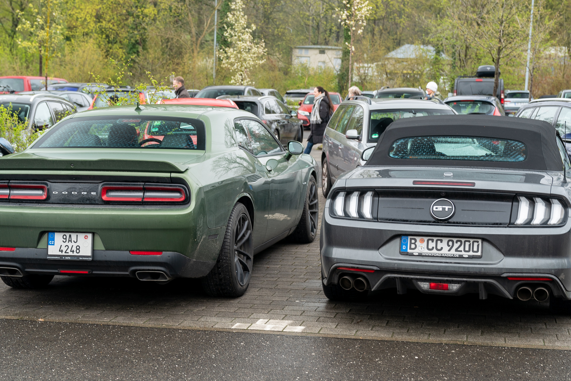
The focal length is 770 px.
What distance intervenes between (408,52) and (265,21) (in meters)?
11.2

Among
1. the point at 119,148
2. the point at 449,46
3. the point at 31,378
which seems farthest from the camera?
the point at 449,46

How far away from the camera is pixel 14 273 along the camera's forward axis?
5698 mm

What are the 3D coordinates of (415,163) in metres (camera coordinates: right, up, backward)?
(1.00, 0.21, -5.89)

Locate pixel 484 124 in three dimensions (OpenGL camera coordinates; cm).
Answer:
(158, 52, -604)

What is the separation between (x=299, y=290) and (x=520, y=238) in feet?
7.43

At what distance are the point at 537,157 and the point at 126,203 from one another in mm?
3033

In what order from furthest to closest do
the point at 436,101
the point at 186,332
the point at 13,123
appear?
1. the point at 436,101
2. the point at 13,123
3. the point at 186,332

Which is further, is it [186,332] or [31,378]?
[186,332]

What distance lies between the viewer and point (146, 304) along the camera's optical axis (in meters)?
6.11

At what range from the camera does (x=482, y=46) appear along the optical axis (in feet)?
107

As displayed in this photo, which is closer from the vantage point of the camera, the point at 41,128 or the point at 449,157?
the point at 449,157

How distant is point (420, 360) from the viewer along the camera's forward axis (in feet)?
15.6

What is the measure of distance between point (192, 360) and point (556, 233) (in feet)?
7.98

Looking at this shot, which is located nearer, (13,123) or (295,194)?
(295,194)

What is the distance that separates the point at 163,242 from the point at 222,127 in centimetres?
164

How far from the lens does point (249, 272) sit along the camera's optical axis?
21.4 ft

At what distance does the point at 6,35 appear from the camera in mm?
54162

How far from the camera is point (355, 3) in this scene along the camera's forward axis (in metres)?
38.9

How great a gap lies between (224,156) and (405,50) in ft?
166

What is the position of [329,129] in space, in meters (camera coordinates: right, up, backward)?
(0.79, 1.08, -13.57)

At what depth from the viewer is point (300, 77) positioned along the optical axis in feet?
196

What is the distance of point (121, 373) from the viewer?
448 centimetres
